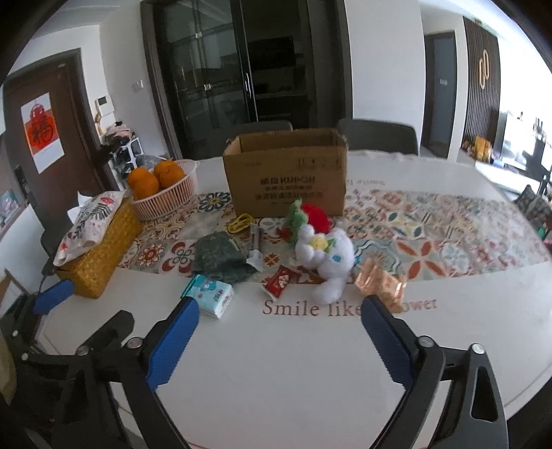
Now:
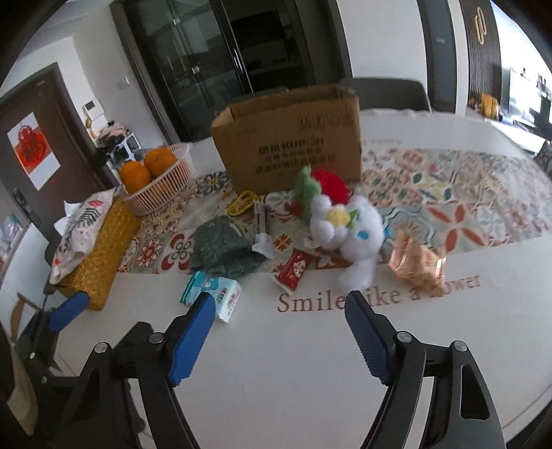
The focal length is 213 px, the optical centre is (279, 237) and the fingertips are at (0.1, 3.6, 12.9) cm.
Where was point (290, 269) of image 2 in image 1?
[276, 281]
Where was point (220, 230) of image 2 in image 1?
[220, 243]
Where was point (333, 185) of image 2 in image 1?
[318, 218]
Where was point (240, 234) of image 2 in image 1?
[237, 248]
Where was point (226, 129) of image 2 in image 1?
[236, 159]
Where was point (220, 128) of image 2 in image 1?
[230, 157]
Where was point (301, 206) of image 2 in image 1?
[289, 232]
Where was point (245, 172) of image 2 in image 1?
[246, 198]
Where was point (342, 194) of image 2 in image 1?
[324, 226]
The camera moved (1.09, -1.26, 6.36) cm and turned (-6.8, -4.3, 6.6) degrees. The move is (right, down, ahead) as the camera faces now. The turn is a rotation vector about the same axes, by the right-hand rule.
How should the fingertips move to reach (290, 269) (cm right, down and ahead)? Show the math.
Same point in image 1: (276, 281)
Lens distortion: small
Without the rotation = (276, 281) rotated by (6.8, 4.3, -6.6) degrees = (295, 254)
Shift in y = 254 - 269 = -15 px
Pixels from centre = 254 - 237 = 17 px
Depth = (focal length * move down - pixels from centre * move ahead) / shift = (213 * (-1.26) - 17 * 6.36) / (-15) = (-268.38 - 108.12) / (-15) = -376.5 / (-15) = 25.1 cm
Right of the camera = (x - centre x) * depth / focal length = (290 - 279) * 25.1 / 213 = 1.3 cm
Down from the camera = (y - centre y) * depth / focal length = (269 - 237) * 25.1 / 213 = 3.8 cm
From the fingertips = (right, down, depth) - fingertips = (1.3, 3.8, 25.1) - (0.1, 3.6, 12.9) = (1.2, 0.2, 12.2) cm
Would closing now pinch that exact spot? no
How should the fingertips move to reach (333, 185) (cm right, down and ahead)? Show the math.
Same point in image 1: (318, 218)
Lens distortion: small
Without the rotation = (318, 218) rotated by (6.8, 4.3, -6.6) degrees = (332, 186)
Shift in x = 332 - 333 = -1 px, too small to triangulate
Depth: about 28.1 cm
Right of the camera: about 7.5 cm
Down from the camera: about -7.1 cm
From the fingertips = (right, down, depth) - fingertips = (7.5, -7.1, 28.1) - (0.1, 3.6, 12.9) = (7.4, -10.7, 15.2) cm
Would closing now pinch that exact spot? no
